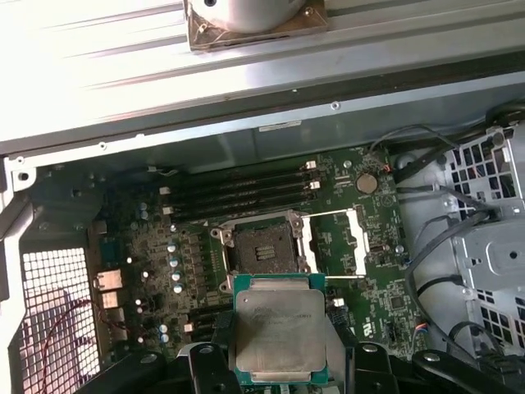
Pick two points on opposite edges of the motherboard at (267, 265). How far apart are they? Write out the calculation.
Actual size ≈ 30.1 cm
Edge pixels: (98, 286), (406, 249)
Size in pixels = √((406 − 98)² + (286 − 249)²) = 310 px
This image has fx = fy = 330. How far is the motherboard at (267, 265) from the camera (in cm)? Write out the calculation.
Depth = focal length × actual size ÷ size in pixels = 330 × 30.1 ÷ 310 = 32.0 cm
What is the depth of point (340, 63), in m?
0.368
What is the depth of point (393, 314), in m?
0.323
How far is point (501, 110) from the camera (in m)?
0.272
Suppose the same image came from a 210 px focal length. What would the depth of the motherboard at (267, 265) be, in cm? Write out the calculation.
Depth = focal length × actual size ÷ size in pixels = 210 × 30.1 ÷ 310 = 20.4 cm
